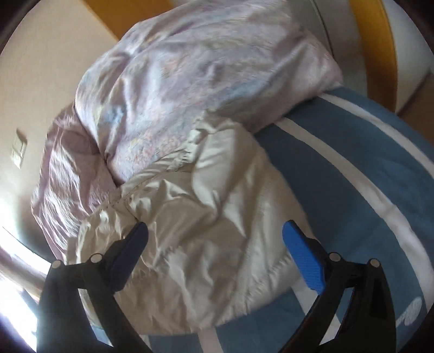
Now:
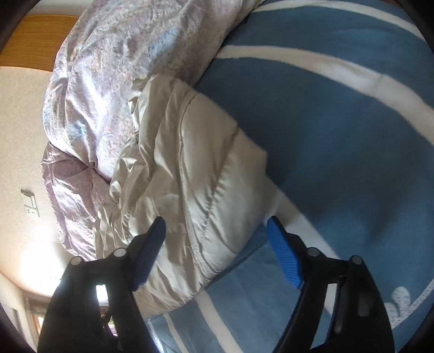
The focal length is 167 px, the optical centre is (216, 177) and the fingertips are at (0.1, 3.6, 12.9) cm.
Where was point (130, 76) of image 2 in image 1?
[201, 102]
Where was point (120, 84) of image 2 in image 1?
[188, 103]
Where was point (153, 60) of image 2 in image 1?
[229, 99]
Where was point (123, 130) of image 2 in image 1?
[163, 146]
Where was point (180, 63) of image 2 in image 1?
[249, 116]
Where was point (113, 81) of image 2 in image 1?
[183, 95]
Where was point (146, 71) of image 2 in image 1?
[217, 106]
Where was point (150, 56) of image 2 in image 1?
[229, 94]
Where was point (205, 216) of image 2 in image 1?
[267, 274]
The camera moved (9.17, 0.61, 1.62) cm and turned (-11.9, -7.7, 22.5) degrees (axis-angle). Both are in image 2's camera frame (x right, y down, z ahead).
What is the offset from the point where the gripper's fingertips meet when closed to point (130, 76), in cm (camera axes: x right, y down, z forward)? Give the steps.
Match in image 1: (201, 102)
Lens distortion: too large to triangulate
Depth by eye ~ 20.6 cm
Right of the camera ~ -13.9 cm
Down from the camera ~ -16.1 cm
Offset = (right, down, depth) - fingertips = (-13.9, -16.1, 20.6) - (0.1, 3.6, 12.9) = (-14.0, -19.7, 7.7) cm
If I closed now, would that point be between the fingertips? no
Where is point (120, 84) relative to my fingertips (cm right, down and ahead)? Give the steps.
Match in image 1: (188, 103)
Lens distortion: too large to triangulate
Depth by eye ~ 20.8 cm
Right of the camera ~ -15.7 cm
Down from the camera ~ -15.1 cm
Offset = (right, down, depth) - fingertips = (-15.7, -15.1, 20.8) - (0.1, 3.6, 12.9) = (-15.8, -18.7, 7.9) cm
If I closed now, would that point be between the fingertips? no
